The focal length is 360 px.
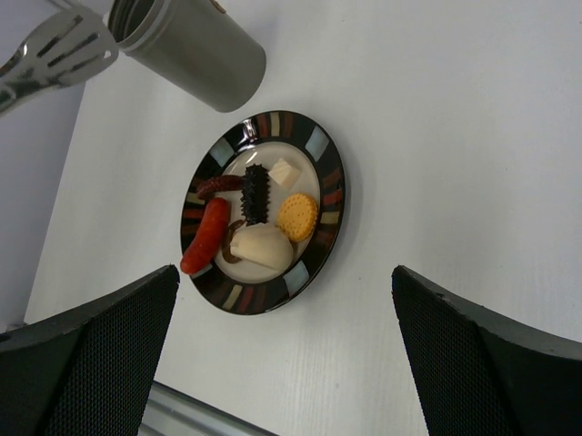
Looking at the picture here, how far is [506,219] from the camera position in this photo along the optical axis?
26.5 centimetres

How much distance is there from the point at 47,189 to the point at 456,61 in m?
0.848

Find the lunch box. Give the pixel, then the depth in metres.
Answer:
[196, 54], 0.393 metres

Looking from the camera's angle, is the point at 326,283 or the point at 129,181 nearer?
the point at 326,283

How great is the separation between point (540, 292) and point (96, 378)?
27.0 cm

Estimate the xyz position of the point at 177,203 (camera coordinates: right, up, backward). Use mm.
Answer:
(-159, 25, -500)

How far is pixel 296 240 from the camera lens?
34.7 centimetres

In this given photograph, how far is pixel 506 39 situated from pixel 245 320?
1.175 feet

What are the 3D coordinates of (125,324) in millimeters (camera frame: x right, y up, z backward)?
(-48, -30, -102)

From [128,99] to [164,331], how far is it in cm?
64.3

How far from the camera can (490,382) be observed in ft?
0.254

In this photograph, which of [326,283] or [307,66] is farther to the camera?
[307,66]

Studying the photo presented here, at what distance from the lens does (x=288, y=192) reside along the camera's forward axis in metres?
0.378

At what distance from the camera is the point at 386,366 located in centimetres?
29.0

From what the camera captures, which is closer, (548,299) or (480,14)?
(548,299)

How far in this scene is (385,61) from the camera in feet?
1.174

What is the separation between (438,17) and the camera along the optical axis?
13.17 inches

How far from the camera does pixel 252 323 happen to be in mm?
378
